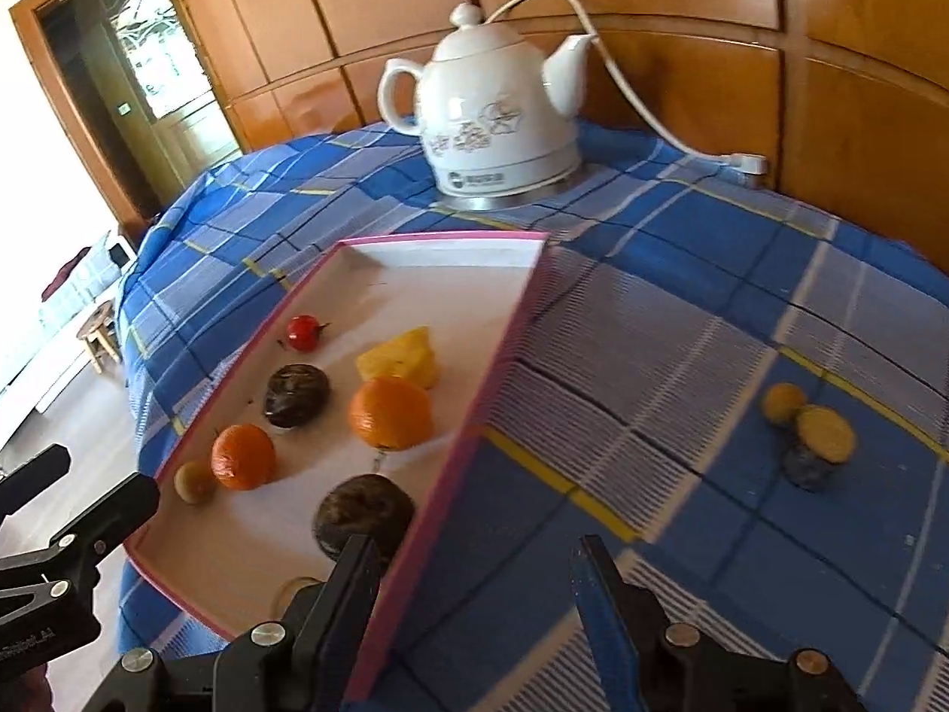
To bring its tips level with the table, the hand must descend 2.8 in.
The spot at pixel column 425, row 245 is 0.7 in above the table.
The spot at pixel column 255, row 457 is 0.8 in above the table.
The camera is 7.6 in above the table.
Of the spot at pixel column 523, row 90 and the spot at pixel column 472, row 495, the spot at pixel column 523, row 90 is higher.
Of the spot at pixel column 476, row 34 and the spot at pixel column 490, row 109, the spot at pixel column 476, row 34 is higher.
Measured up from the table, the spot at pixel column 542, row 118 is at 2.9 in.
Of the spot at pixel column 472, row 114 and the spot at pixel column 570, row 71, the spot at pixel column 570, row 71 is higher.
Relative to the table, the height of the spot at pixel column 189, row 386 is 0.0 in.
